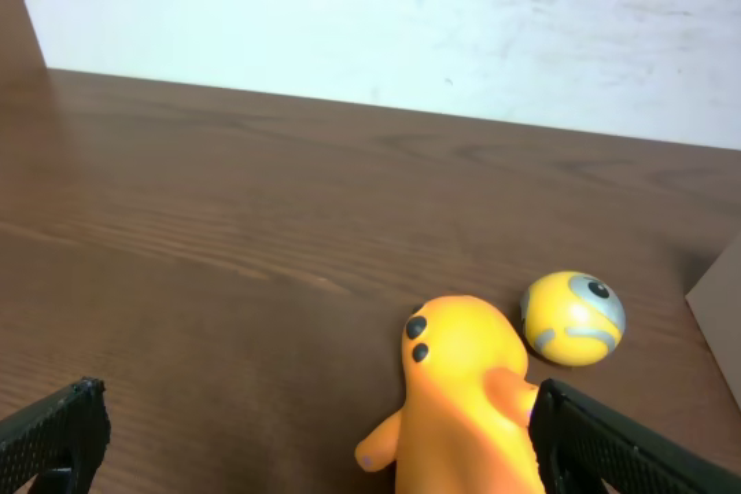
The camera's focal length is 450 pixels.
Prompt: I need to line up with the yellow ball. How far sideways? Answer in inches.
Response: 5.9 inches right

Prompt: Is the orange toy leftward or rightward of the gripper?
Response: right

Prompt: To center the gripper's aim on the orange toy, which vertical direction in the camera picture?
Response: down

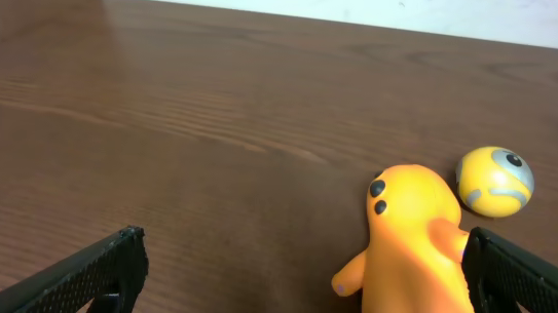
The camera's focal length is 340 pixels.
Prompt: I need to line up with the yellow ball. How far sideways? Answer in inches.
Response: 5.9 inches right

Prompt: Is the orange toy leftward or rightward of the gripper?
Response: right

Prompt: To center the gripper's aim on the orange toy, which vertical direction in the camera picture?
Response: down

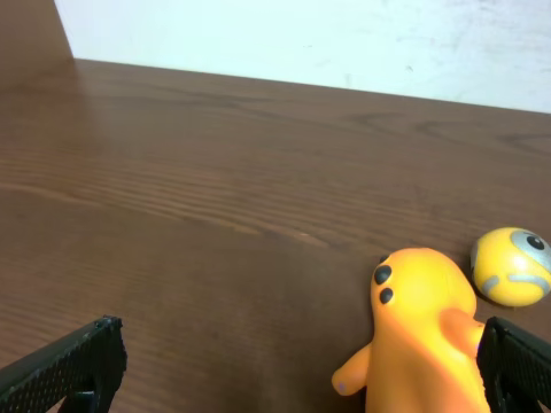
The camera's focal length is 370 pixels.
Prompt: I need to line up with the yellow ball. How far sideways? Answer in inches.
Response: 5.9 inches right

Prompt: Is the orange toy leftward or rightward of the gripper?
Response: right

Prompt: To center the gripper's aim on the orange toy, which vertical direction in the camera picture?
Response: down

